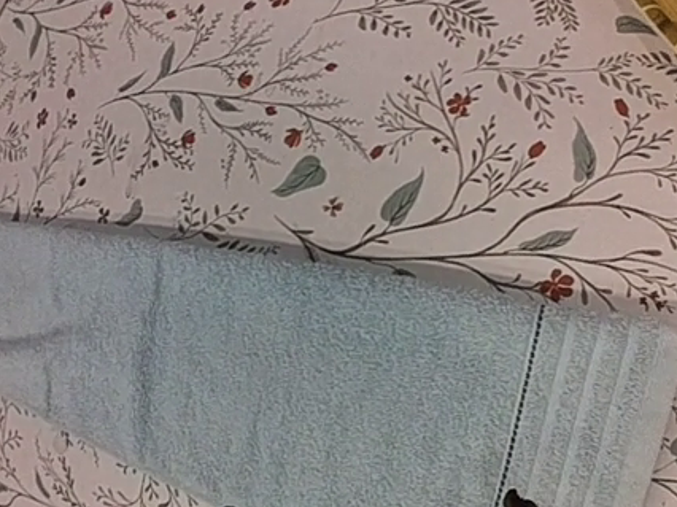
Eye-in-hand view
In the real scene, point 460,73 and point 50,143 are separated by 0.33 meters, point to point.
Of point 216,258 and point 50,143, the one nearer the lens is point 216,258.
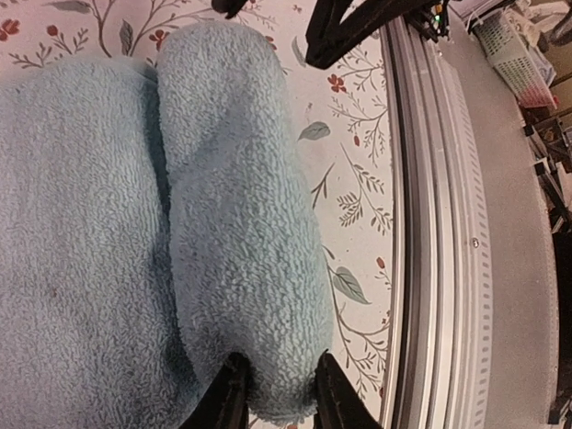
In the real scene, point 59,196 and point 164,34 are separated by 0.12 meters, point to point.
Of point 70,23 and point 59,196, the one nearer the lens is point 59,196.
